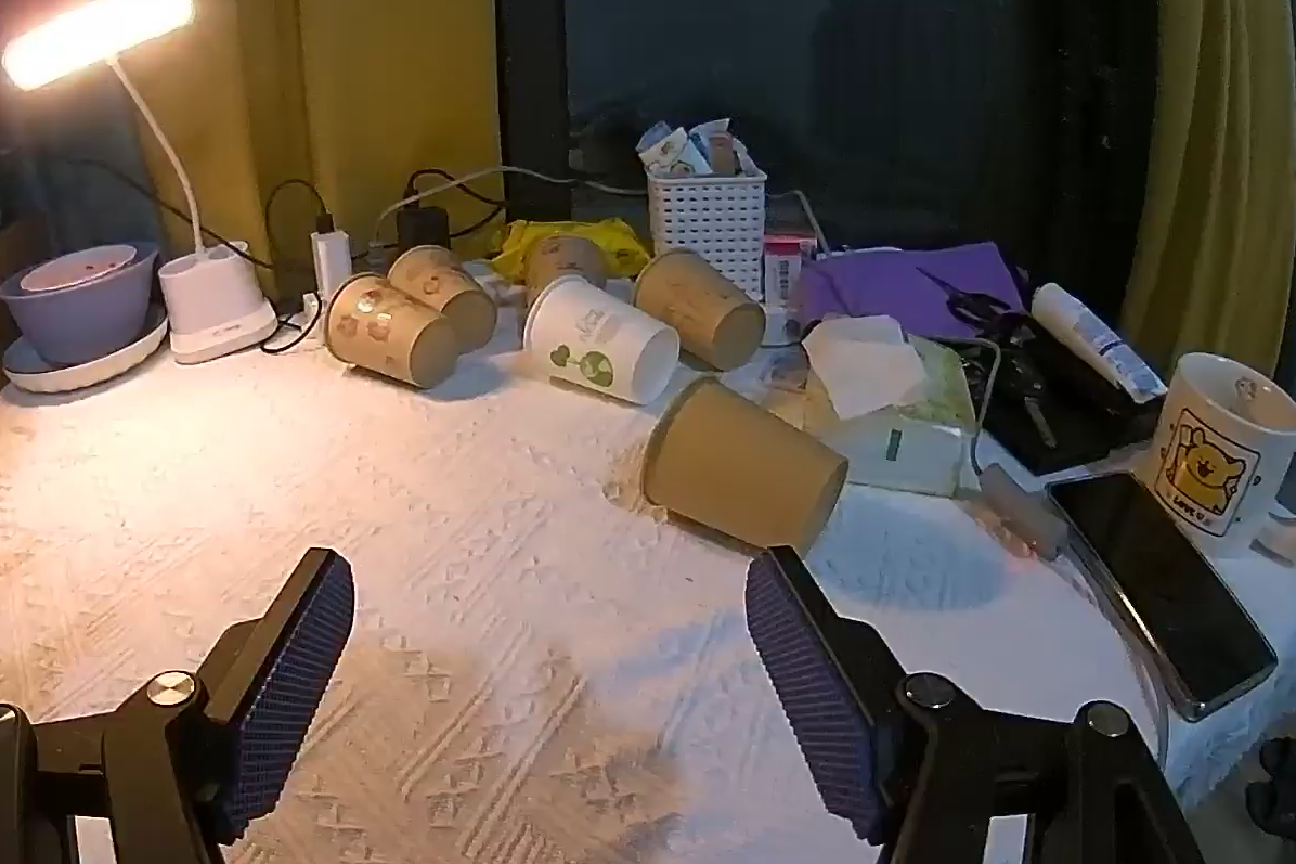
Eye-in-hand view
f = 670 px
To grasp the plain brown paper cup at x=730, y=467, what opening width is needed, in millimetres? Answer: Close to 58 millimetres.
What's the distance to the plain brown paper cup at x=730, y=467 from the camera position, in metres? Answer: Roughly 0.279 metres.
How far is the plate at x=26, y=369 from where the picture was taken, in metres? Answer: I'd estimate 0.468 metres.
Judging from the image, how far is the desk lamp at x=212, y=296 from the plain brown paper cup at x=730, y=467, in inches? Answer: About 19.4 inches, straight-line.
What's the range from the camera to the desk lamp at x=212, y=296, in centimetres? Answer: Maybe 55.8 centimetres.
